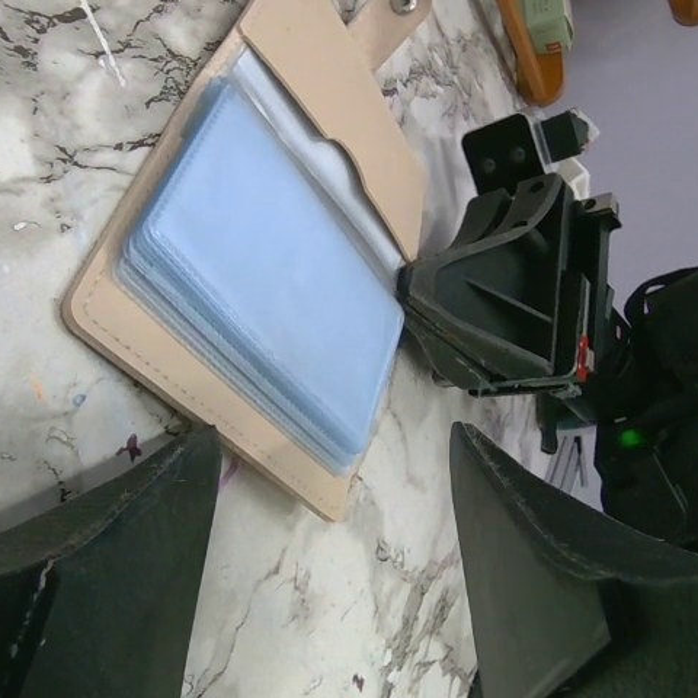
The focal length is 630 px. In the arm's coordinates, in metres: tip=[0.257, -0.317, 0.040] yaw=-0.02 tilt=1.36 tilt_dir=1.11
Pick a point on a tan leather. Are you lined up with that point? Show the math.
Tan leather: pixel (294, 29)
Going straight down, the gripper lands at: (244, 440)
Offset right in the image ≈ 0.010 m
Offset up in the image ≈ 0.126 m
Image right, in the arm's axes = (cos(yaw), sin(yaw)) = (cos(-0.02), sin(-0.02)) = (1.000, -0.020)
Image up, in the arm's axes = (-sin(yaw), cos(yaw)) = (0.020, 1.000)
Move = offset right × image right + offset up × image up = 0.010 × (1.000, -0.020) + 0.126 × (0.020, 1.000) = (0.013, 0.126) m
New position = tip + move = (0.257, -0.317) + (0.013, 0.126) = (0.270, -0.191) m
Length of the move = √(0.013² + 0.126²) = 0.127 m
Lined up (within 0.02 m)? 0.127 ≥ 0.02, so no
